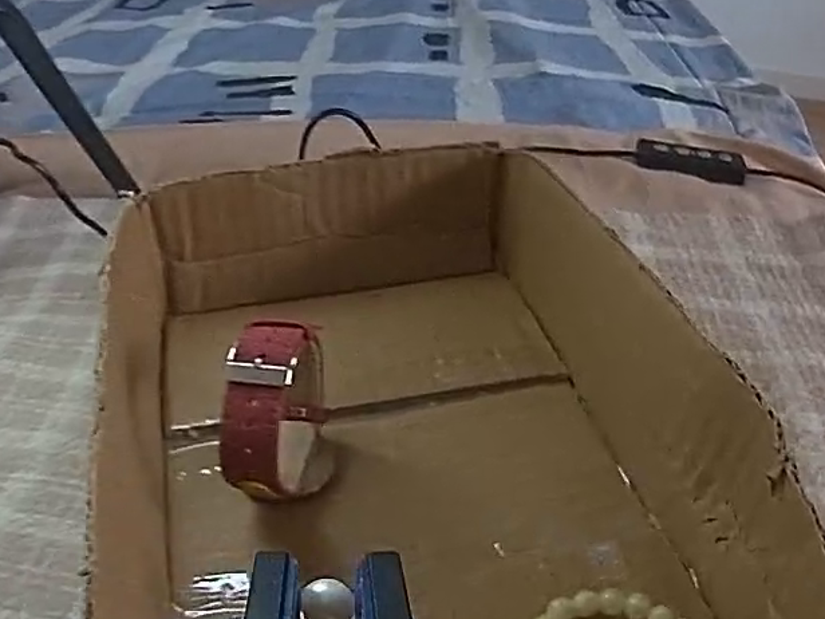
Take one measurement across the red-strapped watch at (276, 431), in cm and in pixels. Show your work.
Real size ≈ 5.3 cm
Edge pixels: (276, 320), (276, 499)
Apparent size = 499 - 320 = 179 px
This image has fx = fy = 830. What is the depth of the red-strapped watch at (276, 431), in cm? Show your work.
Depth = focal length × real size / apparent size = 830 × 5.3 / 179 = 24.6 cm
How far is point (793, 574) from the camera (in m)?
0.179
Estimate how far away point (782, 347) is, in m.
0.315
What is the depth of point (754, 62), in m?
1.420
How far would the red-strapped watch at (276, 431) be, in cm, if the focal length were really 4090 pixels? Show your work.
Depth = focal length × real size / apparent size = 4090 × 5.3 / 179 = 121.1 cm
